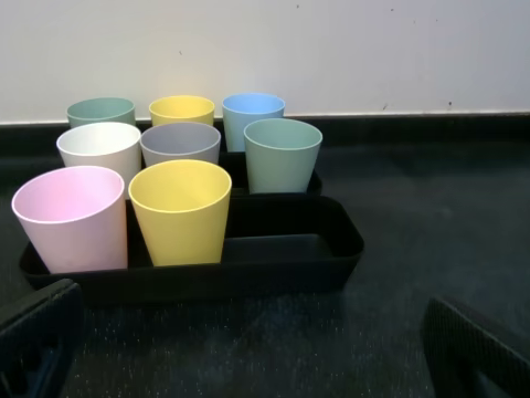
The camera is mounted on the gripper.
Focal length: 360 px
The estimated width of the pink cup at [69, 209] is 68 millimetres.
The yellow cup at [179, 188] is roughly 63 millimetres across.
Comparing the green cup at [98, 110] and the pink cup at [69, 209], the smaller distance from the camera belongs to the pink cup.
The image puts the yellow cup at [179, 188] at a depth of 296 millimetres.
